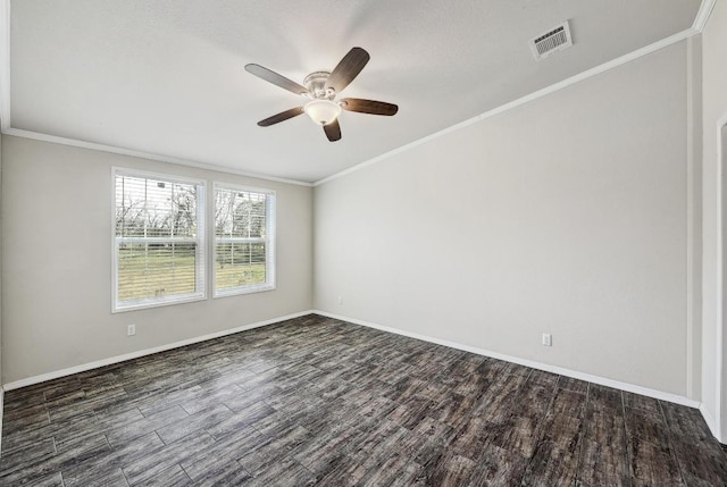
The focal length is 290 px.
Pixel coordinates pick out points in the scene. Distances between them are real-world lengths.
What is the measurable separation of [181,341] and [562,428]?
4.30 meters

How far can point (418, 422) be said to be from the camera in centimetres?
223

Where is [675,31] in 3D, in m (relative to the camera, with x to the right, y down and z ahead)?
(2.58, -1.76, 2.38)

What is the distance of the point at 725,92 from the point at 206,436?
14.2ft

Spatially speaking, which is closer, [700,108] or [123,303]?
[700,108]

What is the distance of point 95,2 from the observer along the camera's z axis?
158cm

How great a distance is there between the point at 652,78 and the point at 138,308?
5.85 meters

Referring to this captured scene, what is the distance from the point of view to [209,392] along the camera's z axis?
2703 millimetres

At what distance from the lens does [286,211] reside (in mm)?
5203

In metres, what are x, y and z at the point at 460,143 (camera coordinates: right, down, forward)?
(1.25, -1.29, 3.72)

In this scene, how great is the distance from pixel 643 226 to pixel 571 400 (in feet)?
5.54

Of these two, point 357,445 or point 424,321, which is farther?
point 424,321

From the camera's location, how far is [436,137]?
3936mm

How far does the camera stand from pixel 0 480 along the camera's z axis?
5.58ft

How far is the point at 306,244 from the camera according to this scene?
5.54m

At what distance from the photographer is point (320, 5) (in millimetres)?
1747

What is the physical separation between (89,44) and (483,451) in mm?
3695

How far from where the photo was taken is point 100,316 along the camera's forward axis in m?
3.26

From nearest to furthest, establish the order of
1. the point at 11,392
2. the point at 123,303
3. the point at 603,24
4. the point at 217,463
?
1. the point at 217,463
2. the point at 603,24
3. the point at 11,392
4. the point at 123,303

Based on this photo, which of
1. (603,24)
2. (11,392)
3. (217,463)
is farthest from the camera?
(11,392)

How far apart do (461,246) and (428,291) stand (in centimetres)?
79

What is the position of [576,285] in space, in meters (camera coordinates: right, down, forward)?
(2.17, 0.43, 2.94)

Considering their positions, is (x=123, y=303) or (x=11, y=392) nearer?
(x=11, y=392)
